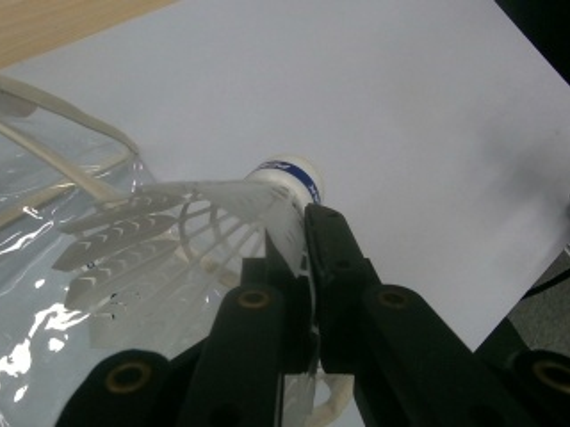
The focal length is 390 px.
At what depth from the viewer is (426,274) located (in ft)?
1.39

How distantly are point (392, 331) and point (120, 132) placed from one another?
1.197 ft

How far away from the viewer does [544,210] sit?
49.7 centimetres

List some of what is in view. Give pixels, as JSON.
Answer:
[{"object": "shuttlecock", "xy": [189, 221]}]

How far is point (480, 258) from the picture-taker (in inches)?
17.71

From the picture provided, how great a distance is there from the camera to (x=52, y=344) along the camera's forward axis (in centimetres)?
30.4

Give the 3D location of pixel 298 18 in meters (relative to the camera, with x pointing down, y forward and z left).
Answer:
(-0.236, 0.468, -0.016)

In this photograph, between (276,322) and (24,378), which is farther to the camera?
(24,378)

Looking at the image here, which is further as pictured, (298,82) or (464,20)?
(464,20)

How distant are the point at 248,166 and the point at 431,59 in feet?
0.98

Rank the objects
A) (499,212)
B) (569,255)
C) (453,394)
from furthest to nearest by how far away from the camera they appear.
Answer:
(569,255) > (499,212) > (453,394)

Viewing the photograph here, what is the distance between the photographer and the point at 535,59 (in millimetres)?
565

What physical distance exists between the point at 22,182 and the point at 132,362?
34.1 cm

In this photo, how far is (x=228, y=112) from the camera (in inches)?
16.02

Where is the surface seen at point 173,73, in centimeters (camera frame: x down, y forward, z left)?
(-14.7, 39.9, 11.7)

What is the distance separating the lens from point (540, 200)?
0.50 m

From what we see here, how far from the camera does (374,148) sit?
1.478 ft
